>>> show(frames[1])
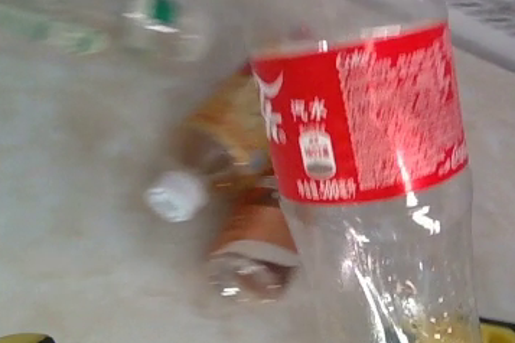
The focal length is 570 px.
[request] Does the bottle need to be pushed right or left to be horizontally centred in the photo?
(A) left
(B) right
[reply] A
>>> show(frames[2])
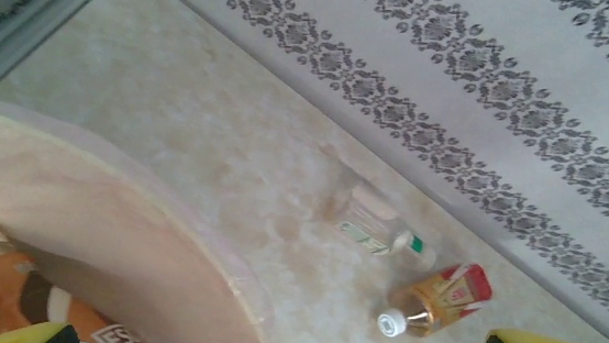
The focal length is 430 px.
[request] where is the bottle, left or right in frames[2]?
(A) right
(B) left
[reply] A
